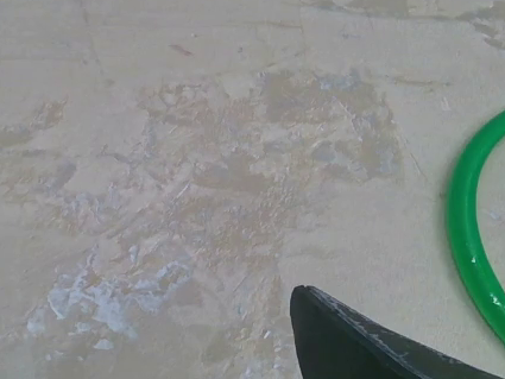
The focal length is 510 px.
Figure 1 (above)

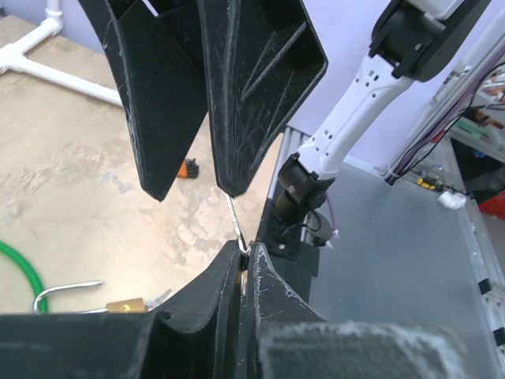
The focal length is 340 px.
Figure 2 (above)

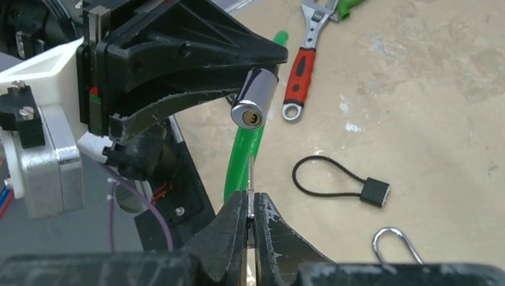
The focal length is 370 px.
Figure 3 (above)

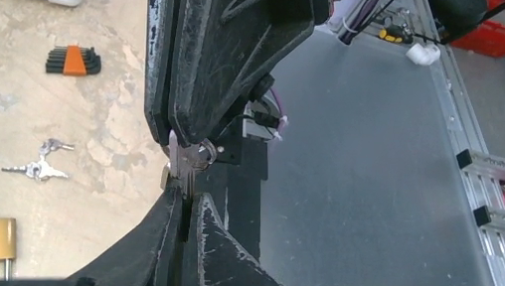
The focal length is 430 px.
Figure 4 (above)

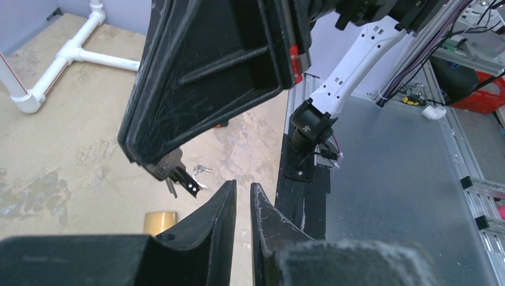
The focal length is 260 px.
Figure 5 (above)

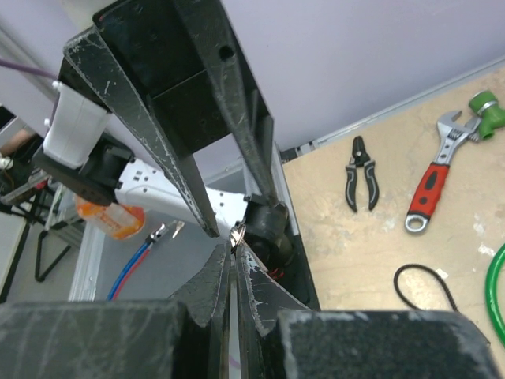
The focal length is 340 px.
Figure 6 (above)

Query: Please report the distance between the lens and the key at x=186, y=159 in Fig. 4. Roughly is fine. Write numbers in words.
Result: Thirteen centimetres.
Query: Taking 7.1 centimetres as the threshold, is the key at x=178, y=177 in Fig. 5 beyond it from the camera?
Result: Yes.
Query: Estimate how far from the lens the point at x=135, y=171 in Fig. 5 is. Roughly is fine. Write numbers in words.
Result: Fifty-two centimetres.
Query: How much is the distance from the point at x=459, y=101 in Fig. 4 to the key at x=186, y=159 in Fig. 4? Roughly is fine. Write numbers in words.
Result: Ninety-four centimetres.
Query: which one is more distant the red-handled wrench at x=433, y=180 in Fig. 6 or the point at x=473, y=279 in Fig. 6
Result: The red-handled wrench at x=433, y=180 in Fig. 6.
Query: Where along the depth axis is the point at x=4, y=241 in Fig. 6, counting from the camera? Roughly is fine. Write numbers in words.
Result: Two hundred fifty-three centimetres.
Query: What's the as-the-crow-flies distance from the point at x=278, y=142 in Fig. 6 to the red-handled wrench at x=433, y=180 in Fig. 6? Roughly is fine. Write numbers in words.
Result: Thirty-six centimetres.
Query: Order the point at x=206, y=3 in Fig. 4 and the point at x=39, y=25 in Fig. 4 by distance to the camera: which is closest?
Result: The point at x=206, y=3 in Fig. 4.
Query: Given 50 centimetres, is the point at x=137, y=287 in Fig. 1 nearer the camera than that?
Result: Yes.
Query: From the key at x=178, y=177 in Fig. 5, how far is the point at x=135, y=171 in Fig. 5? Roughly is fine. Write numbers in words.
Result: Forty-five centimetres.
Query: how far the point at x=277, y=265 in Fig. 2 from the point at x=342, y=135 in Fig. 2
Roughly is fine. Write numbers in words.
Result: Twenty-four centimetres.
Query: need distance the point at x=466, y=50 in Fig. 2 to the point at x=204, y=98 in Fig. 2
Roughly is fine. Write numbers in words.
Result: Seventy-four centimetres.
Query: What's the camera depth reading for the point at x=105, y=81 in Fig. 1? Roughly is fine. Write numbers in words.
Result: Twenty-nine centimetres.
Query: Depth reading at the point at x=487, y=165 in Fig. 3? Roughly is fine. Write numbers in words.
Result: Forty-eight centimetres.
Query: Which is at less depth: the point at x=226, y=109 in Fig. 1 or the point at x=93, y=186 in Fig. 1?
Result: The point at x=93, y=186 in Fig. 1.
